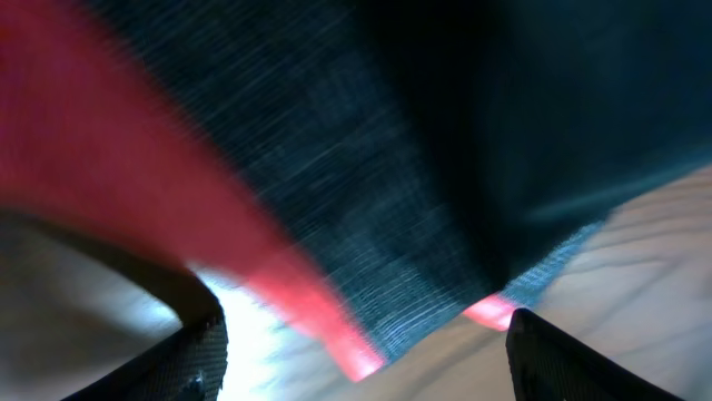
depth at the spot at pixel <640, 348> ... 21.8 cm.
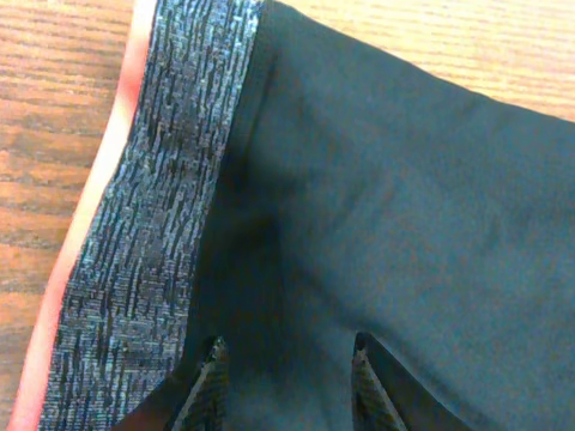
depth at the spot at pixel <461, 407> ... 16.1 cm.
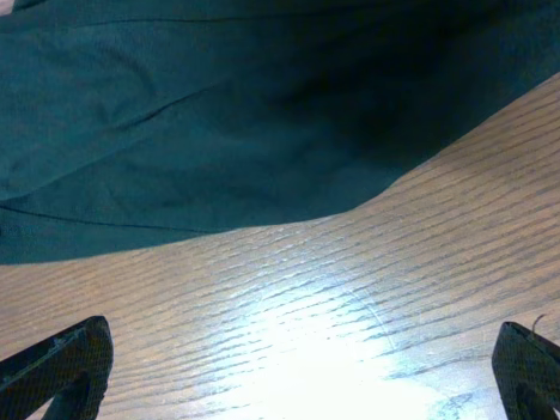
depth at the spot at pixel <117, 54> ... 21.0 cm.
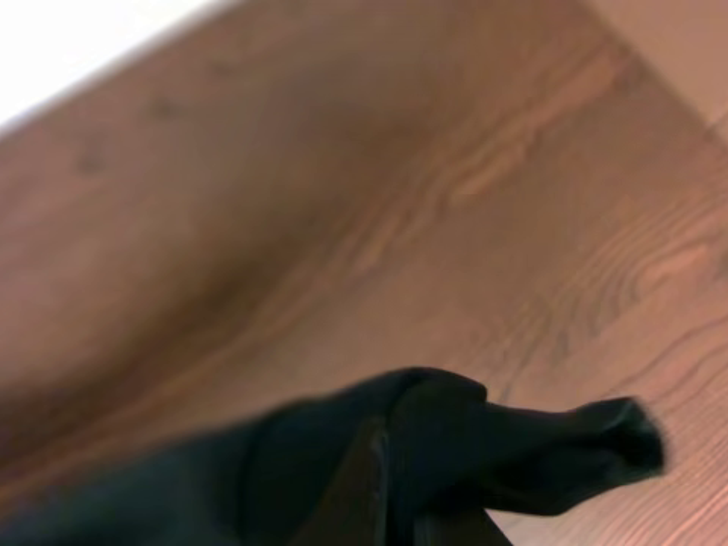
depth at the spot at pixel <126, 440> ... 46.0 cm.
